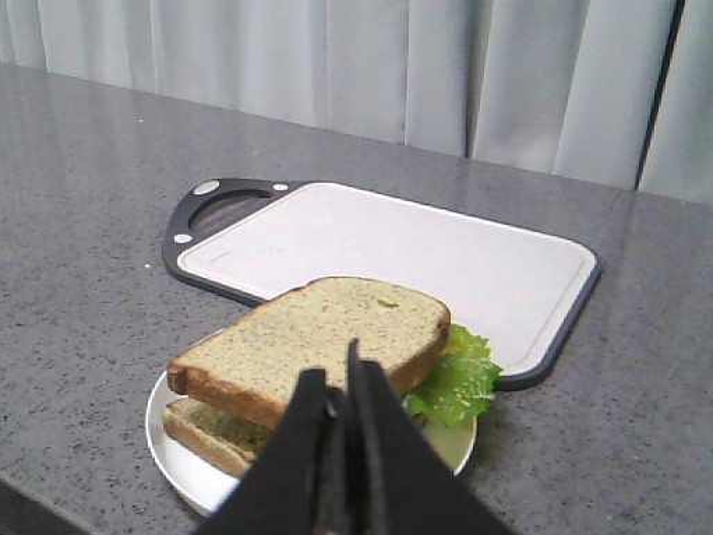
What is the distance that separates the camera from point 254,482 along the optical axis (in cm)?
8.0

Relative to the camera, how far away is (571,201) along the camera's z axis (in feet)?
2.404

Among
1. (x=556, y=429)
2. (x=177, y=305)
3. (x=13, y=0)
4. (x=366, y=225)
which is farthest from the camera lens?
(x=13, y=0)

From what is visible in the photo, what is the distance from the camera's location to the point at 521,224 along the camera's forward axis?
67.6 cm

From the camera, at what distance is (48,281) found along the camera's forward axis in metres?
0.539

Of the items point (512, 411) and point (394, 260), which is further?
point (394, 260)

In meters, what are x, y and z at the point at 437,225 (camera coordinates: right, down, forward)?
(0.076, -0.040, 0.648)

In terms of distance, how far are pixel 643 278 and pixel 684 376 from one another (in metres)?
0.137

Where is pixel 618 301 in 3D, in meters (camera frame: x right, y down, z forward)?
(0.205, 0.026, 0.553)

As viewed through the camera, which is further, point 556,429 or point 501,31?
point 501,31

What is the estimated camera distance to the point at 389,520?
72 mm

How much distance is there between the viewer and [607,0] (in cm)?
69.9

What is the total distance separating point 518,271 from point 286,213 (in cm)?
22.5

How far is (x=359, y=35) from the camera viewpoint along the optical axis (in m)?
0.846

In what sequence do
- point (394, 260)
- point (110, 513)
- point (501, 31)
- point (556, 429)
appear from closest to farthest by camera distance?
1. point (110, 513)
2. point (556, 429)
3. point (394, 260)
4. point (501, 31)

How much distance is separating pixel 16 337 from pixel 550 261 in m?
0.420

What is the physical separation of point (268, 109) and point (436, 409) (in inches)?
27.37

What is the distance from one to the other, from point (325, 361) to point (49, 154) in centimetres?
58.5

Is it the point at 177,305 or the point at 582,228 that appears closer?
the point at 177,305

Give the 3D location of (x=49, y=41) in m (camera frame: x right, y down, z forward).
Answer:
(-0.514, -0.378, 1.121)

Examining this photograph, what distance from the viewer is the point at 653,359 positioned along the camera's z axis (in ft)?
1.594

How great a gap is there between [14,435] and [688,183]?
2.227 ft

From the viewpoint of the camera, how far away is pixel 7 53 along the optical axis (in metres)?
1.188
